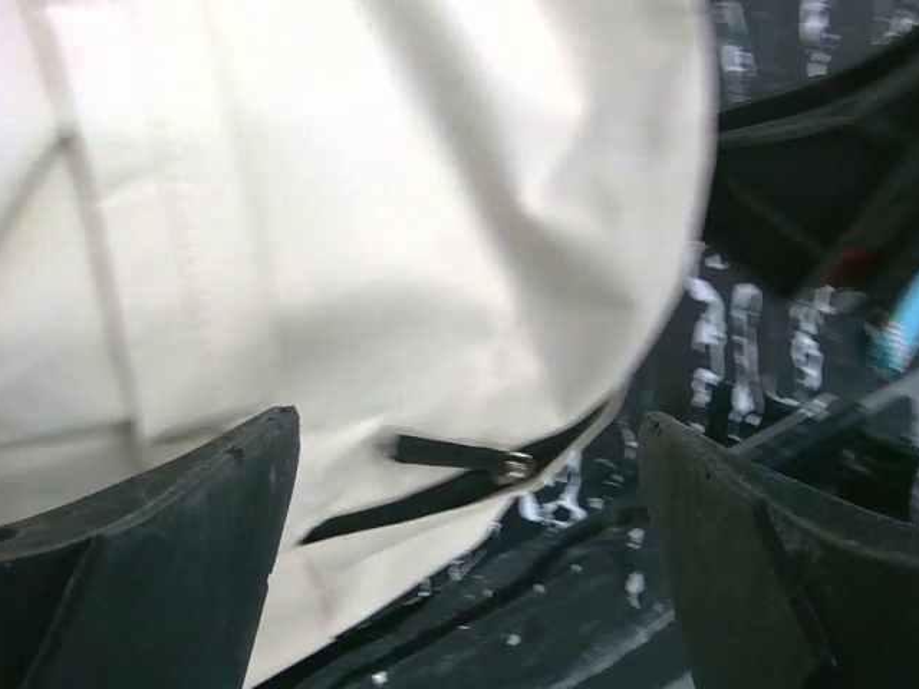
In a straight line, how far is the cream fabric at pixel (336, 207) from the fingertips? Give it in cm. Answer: 8.9 cm
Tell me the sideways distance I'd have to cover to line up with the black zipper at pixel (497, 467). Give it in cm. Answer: Right by 1.1 cm
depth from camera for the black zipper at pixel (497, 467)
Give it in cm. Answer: 25.6 cm
